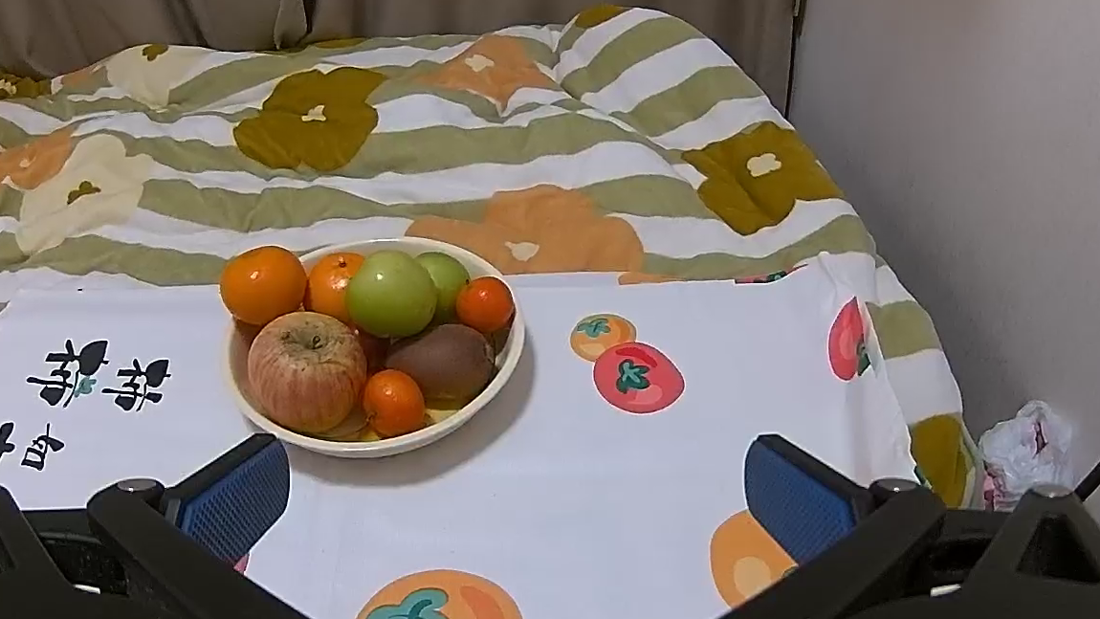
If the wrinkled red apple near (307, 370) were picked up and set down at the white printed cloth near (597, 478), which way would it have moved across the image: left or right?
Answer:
right
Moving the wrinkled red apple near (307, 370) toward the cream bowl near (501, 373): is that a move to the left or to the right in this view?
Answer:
right
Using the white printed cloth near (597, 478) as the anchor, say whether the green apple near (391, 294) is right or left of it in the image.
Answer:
left
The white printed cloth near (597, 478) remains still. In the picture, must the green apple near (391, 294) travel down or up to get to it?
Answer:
down
